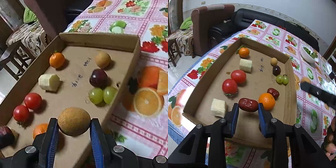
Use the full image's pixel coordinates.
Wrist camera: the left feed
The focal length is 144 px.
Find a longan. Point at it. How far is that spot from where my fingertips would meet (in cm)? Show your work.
Where the fingertips would meet: at (74, 125), depth: about 12.9 cm
Longan: at (74, 121), depth: about 11.1 cm
Forward = object depth - fingertip depth = 11.1 - 12.9 = -1.8 cm
Right of the fingertips: about 0.0 cm
Down from the fingertips: about -0.8 cm
Distance = sqrt(forward^2 + right^2 + down^2) = sqrt((-1.8)^2 + 0.0^2 + (-0.8)^2) = 2.0 cm
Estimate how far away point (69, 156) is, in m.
0.18
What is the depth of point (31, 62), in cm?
189.1
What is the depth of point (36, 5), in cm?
113.2
